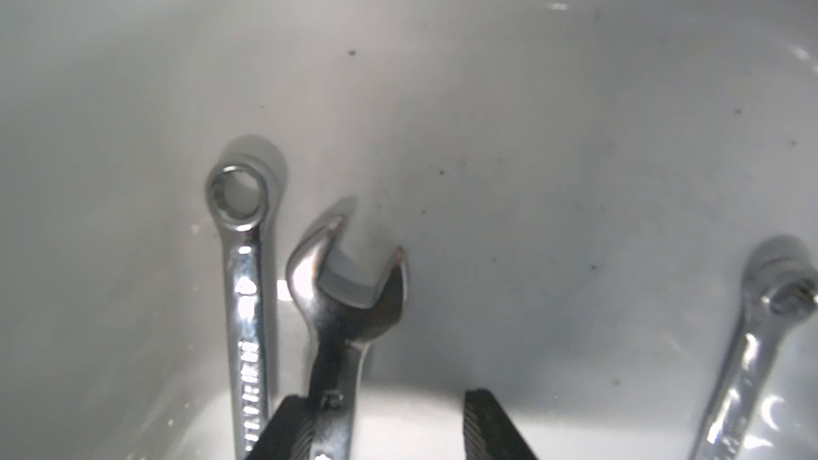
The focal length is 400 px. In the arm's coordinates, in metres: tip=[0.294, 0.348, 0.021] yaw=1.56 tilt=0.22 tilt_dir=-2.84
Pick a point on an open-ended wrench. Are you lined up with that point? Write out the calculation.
Open-ended wrench: at (345, 324)
Where the gripper would land: (380, 390)
Gap right in the image ~ -0.007 m
Gap up in the image ~ 0.021 m
Image right, in the arm's axes = (cos(yaw), sin(yaw)) = (cos(1.56), sin(1.56)) = (0.011, 1.000)
Image up, in the arm's axes = (-sin(yaw), cos(yaw)) = (-1.000, 0.011)
Move = gap right * image right + gap up * image up = -0.007 * (0.011, 1.000) + 0.021 * (-1.000, 0.011) = (-0.021, -0.007) m
New position = tip + move = (0.294, 0.348) + (-0.021, -0.007) = (0.273, 0.341) m
Length of the move = sqrt((-0.021)**2 + (-0.007)**2) = 0.022 m
Lined up (within 0.02 m)? 0.022 >= 0.02, so no
